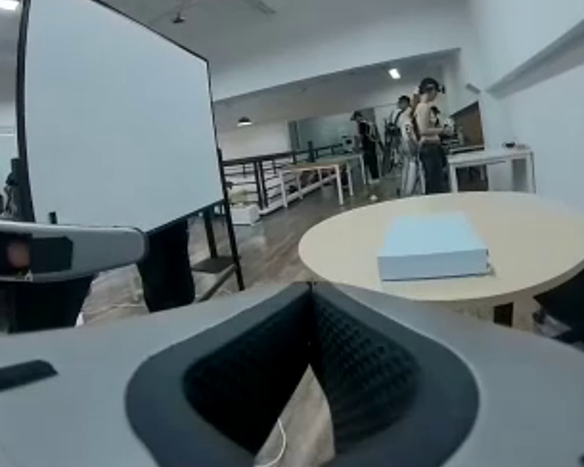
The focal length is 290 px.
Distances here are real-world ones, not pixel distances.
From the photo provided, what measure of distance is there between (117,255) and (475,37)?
401.4 cm

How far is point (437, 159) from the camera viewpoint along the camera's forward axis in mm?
2648

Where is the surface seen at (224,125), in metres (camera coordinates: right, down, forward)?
(-1.432, -2.190, 5.680)

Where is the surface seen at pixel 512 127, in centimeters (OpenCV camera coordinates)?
(241.1, -102.2, 251.4)

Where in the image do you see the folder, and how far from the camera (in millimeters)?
[435,245], 637 millimeters

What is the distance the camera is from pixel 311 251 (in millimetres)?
944

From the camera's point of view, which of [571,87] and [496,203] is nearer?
[496,203]

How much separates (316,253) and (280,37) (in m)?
4.264

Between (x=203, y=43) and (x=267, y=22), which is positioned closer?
(x=267, y=22)

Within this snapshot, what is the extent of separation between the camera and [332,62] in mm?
3649

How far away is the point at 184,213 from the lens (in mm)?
1356

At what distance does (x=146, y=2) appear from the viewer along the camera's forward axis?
3.216m

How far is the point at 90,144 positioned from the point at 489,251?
48.29 inches

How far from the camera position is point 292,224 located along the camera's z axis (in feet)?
13.688

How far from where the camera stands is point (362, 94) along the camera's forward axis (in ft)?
16.759

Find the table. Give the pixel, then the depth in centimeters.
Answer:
(552,226), 67.5 centimeters

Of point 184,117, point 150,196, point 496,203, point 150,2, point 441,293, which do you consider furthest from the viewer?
point 150,2

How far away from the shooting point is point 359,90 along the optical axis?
16.756ft

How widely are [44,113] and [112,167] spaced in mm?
304
